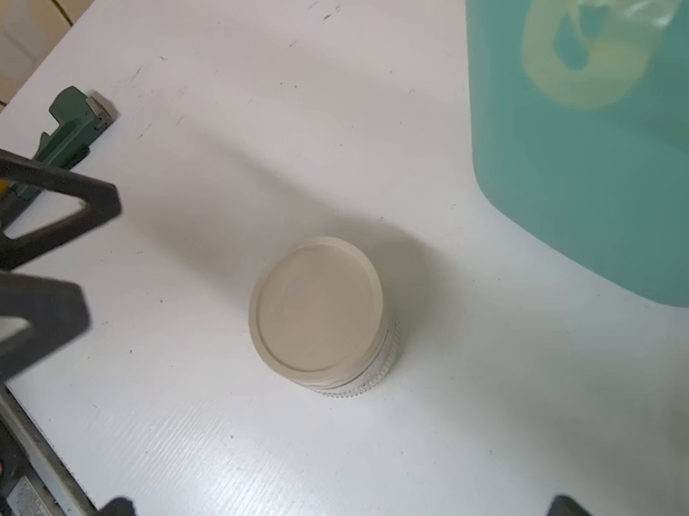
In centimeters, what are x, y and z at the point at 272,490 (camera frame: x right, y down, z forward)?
(-4.8, 14.4, 27.0)

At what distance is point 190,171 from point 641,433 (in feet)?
1.260

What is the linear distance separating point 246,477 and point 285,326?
12.1 cm

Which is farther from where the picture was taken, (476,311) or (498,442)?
(476,311)

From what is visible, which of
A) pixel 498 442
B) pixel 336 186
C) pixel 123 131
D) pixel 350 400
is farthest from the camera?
pixel 123 131

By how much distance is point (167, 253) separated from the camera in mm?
362

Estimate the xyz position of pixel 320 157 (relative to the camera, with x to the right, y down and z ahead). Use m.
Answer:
(-0.021, -0.078, 0.359)

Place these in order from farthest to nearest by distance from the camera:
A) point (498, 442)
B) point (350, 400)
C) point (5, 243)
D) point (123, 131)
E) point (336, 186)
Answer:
point (123, 131), point (336, 186), point (350, 400), point (498, 442), point (5, 243)

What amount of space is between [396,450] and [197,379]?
156mm

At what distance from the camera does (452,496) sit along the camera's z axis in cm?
24.5

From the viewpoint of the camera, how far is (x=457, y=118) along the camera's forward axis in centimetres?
34.0

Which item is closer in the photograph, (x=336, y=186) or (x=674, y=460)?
(x=674, y=460)

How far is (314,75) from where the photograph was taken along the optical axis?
1.298 feet

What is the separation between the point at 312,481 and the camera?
26.6cm

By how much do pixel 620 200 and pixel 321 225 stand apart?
0.658 ft

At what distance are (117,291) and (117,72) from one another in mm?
253

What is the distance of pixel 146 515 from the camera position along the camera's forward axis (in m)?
0.283

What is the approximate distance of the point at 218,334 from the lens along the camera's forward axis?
322 mm

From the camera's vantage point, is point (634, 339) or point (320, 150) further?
point (320, 150)

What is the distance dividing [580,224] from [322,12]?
321 millimetres

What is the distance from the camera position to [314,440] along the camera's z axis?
0.275 metres

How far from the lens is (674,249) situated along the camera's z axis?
0.663 feet

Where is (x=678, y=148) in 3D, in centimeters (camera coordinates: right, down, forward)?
(11.6, -3.5, 15.1)
